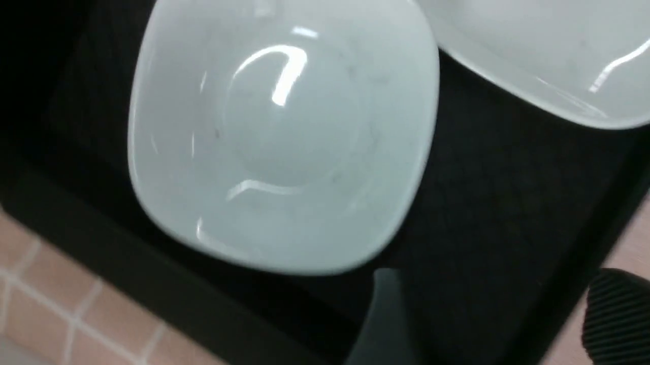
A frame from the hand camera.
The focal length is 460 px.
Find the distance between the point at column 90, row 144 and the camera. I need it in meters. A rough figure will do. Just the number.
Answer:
0.23
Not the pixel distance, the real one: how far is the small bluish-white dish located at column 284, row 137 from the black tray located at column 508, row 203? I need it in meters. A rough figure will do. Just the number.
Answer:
0.11
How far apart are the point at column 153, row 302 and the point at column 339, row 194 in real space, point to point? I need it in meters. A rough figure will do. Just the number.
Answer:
0.09
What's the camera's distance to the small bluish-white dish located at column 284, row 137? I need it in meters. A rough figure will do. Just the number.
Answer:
0.22
